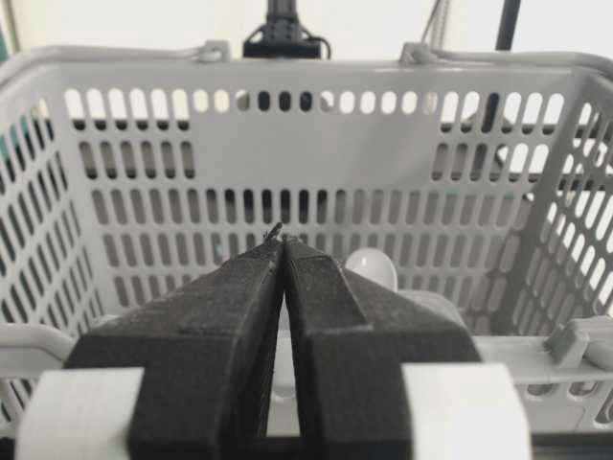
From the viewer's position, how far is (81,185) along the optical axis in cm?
46.8

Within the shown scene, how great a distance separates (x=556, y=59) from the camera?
0.415m

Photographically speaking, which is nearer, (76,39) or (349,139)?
(349,139)

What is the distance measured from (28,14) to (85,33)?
0.316 ft

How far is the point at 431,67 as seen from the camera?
0.412 meters

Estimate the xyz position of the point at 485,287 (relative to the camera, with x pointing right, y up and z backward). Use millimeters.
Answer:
(179, -58, -574)

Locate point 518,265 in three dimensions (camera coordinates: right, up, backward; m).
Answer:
(0.198, -0.035, -0.541)

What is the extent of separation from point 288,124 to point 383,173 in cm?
8.7

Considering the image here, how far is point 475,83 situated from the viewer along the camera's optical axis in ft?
1.372

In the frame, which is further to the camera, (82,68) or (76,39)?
(76,39)

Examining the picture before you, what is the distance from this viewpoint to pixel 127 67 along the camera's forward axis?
40.5cm

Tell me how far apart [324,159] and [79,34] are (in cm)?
75.8

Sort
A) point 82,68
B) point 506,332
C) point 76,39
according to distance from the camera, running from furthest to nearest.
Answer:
point 76,39, point 506,332, point 82,68

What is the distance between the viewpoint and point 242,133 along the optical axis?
45.1 centimetres

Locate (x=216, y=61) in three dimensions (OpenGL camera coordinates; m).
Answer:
(-0.053, 0.110, -0.409)

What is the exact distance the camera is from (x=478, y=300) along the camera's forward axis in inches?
22.65

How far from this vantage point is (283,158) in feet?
1.526

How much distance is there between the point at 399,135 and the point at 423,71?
0.062 metres

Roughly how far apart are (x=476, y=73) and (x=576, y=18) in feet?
2.807

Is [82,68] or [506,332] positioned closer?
[82,68]

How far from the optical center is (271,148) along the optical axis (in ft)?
1.507

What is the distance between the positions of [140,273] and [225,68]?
22.5 cm

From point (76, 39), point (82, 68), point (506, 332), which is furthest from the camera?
point (76, 39)
